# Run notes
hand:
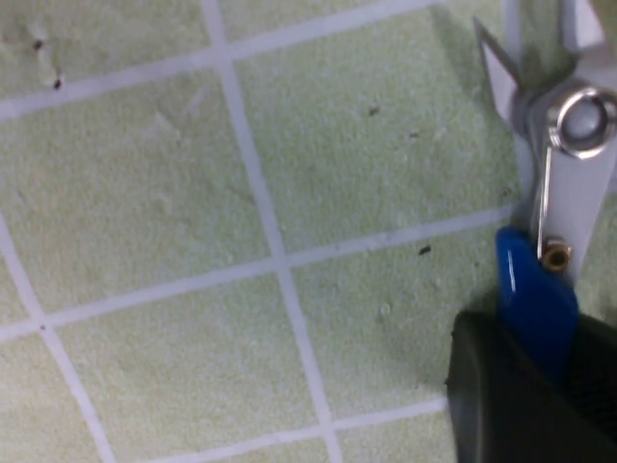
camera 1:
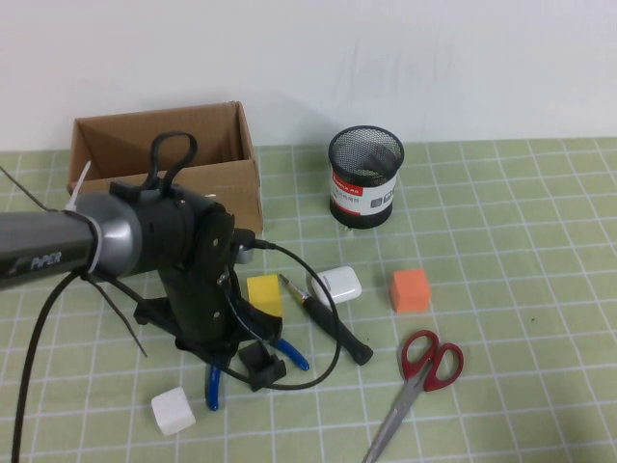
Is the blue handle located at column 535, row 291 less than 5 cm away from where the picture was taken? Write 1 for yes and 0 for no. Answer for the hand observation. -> 0
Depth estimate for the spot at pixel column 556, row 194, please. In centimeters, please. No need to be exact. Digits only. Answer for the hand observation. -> 10
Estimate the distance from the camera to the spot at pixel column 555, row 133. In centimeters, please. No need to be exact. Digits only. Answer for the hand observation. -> 10
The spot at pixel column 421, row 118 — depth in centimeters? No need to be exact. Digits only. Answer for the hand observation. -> 11
